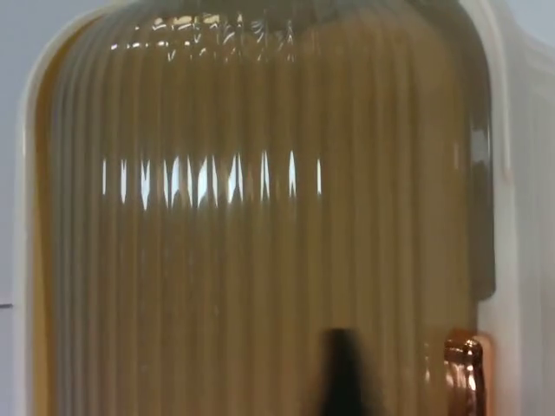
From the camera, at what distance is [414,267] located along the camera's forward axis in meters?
0.16

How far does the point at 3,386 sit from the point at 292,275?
1.319ft

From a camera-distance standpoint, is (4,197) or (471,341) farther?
(4,197)

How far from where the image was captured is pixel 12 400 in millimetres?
456

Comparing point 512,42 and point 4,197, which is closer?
point 512,42

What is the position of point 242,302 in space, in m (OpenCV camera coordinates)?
(-0.011, 0.025, 0.157)

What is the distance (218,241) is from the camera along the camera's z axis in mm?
158

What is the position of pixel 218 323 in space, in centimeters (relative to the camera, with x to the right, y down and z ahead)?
(-1.8, 3.1, 15.8)

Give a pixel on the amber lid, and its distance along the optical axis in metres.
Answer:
(260, 260), 0.157 metres

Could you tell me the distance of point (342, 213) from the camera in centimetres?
15.9

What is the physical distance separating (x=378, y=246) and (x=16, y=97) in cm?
40.8

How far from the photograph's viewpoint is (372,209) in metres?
0.16

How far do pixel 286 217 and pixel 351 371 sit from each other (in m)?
0.05

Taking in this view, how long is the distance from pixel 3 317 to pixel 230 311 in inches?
14.72

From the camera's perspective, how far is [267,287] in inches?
6.17

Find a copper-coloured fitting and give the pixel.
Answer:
(463, 373)

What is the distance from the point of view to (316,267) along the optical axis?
0.16 meters

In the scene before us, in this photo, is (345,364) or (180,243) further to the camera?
(180,243)

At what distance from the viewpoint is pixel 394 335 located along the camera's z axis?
16.1 centimetres
